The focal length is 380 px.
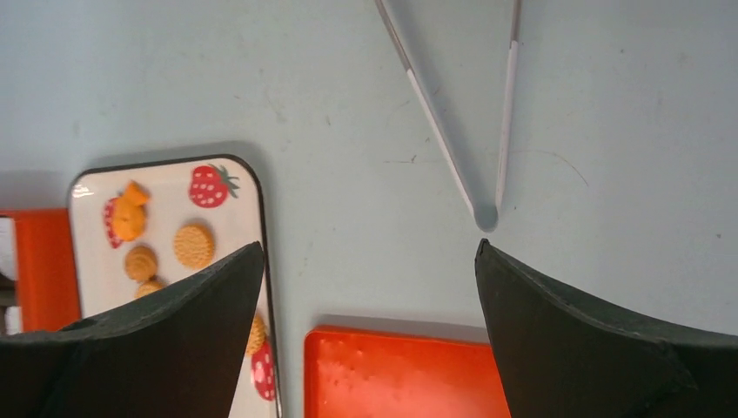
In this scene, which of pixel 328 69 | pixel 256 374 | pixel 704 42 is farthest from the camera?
pixel 256 374

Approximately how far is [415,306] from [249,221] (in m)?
0.184

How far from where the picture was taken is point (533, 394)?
0.097 meters

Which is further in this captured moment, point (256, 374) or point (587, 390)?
point (256, 374)

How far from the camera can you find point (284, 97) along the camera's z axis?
0.361 meters

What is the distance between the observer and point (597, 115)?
28.3 cm

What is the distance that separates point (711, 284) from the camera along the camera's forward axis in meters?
0.268

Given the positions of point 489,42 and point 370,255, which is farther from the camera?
point 370,255

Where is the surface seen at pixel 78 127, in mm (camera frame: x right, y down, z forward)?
(-353, -98, 446)

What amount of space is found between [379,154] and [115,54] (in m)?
0.336

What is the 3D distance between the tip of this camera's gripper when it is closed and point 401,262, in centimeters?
19.1

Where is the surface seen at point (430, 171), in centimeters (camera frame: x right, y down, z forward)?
(5.0, -3.3, 32.4)

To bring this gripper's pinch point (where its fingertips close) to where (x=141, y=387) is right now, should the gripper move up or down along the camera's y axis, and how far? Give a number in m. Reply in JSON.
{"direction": "down", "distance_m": 0.017}

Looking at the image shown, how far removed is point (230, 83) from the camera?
37.9 centimetres

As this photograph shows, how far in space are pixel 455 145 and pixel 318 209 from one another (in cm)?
13.9

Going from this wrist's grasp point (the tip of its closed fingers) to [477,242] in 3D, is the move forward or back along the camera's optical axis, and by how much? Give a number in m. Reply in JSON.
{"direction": "forward", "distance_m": 0.166}

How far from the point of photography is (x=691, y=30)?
10.35 inches

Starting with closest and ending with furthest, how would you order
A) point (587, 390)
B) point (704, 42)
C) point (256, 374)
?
1. point (587, 390)
2. point (704, 42)
3. point (256, 374)

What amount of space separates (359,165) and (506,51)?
153 mm

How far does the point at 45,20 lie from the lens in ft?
1.480

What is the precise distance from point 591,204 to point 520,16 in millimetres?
157

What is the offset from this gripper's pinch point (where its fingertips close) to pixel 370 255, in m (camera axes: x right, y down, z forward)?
(0.000, 0.026, 0.195)

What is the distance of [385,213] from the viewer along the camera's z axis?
338 millimetres

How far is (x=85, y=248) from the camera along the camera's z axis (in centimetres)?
44.9

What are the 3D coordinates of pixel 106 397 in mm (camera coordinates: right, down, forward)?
(-44, 32, 62)

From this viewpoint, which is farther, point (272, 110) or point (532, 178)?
point (272, 110)

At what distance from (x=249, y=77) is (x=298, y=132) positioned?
79mm
